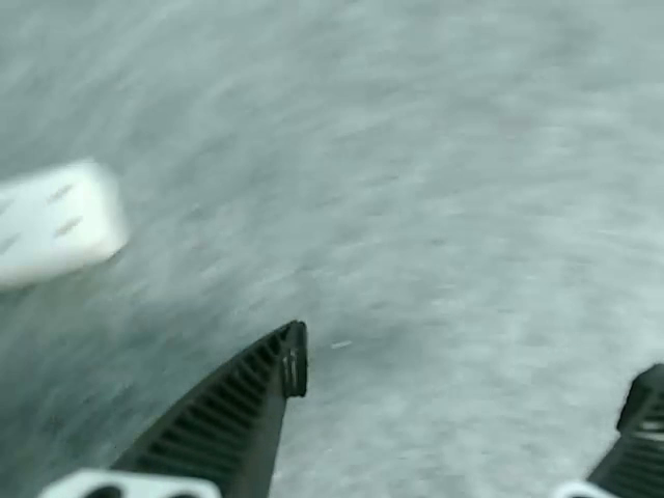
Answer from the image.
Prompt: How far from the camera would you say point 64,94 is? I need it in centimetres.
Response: 17.9 cm

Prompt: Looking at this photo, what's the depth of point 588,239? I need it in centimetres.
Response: 17.6 cm

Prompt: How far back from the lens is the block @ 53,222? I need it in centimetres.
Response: 16.0 cm

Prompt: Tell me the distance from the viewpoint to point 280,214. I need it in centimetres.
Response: 17.5 cm

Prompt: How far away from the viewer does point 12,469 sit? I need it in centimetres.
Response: 17.3 cm

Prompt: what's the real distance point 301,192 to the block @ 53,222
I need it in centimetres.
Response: 8.5 cm

